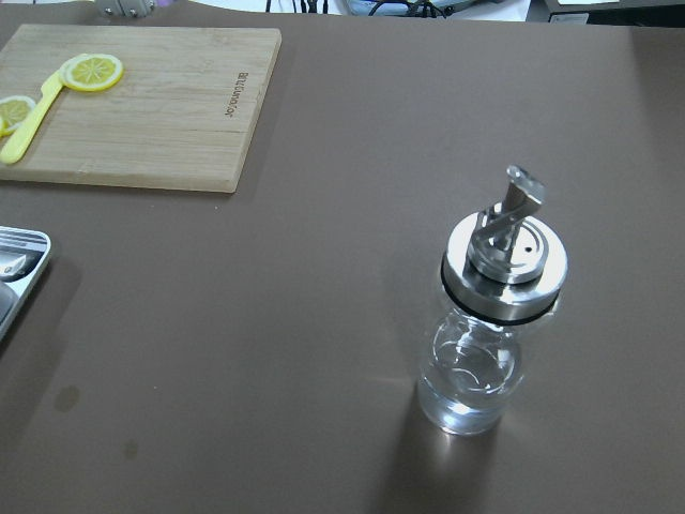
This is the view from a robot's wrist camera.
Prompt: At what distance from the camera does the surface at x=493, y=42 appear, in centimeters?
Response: Estimated at 56.7 centimeters.

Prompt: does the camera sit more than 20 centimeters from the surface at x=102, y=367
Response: yes

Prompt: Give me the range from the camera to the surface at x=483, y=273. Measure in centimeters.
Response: It's about 20.6 centimeters away.

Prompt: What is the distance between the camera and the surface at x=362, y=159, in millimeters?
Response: 477 millimeters, roughly.

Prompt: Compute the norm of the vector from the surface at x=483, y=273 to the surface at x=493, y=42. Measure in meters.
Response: About 0.455 meters.

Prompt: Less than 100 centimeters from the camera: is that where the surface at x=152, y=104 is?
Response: yes

